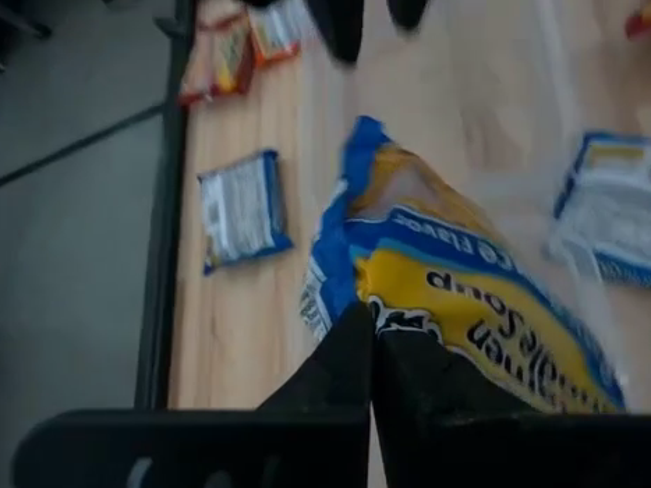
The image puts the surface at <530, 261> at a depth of 38.6 cm.
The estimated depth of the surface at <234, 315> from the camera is 52.7 cm.
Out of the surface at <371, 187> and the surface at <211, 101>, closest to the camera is the surface at <371, 187>.
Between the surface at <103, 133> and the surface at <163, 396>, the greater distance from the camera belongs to the surface at <103, 133>.
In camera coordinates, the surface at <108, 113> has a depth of 254.2 cm.
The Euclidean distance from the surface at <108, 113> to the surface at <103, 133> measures 12.8 cm.
